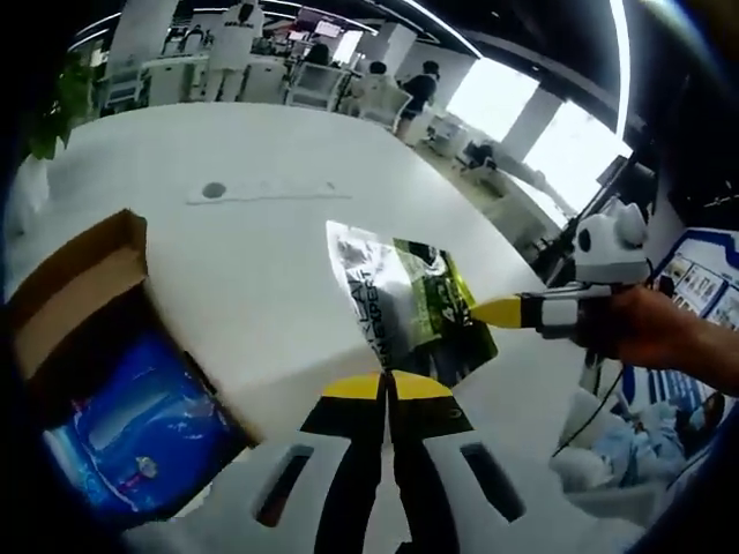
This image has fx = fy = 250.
Input: Which has the larger depth value, the spot at (304, 90) or the spot at (198, 328)?
Output: Of the two, the spot at (304, 90) and the spot at (198, 328), the farther is the spot at (304, 90).
Input: How far off is the spot at (224, 100) from whoever took this picture?
Output: From the viewpoint of this photo, the spot at (224, 100) is 66.9 inches away.
Input: Depth estimate for the spot at (565, 366), please.
Output: The z-distance from the camera to the spot at (565, 366) is 14.5 inches.
Input: Could you check which is nearer to the camera, the spot at (202, 330) or the spot at (557, 436)?
Output: Comparing the spot at (202, 330) with the spot at (557, 436), the nearer to the camera is the spot at (202, 330).
Input: How far away does the spot at (320, 239) sit from the point where this was shot?
Output: From the lens, the spot at (320, 239) is about 12.8 inches away.
Input: distance the spot at (320, 239) and the spot at (202, 330)
Output: distance from the spot at (320, 239) to the spot at (202, 330) is roughly 7.7 inches
Input: Judging from the image, how far is the spot at (557, 436) from the spot at (565, 366)?
Output: A straight line from the spot at (557, 436) to the spot at (565, 366) would be 6.9 inches long.
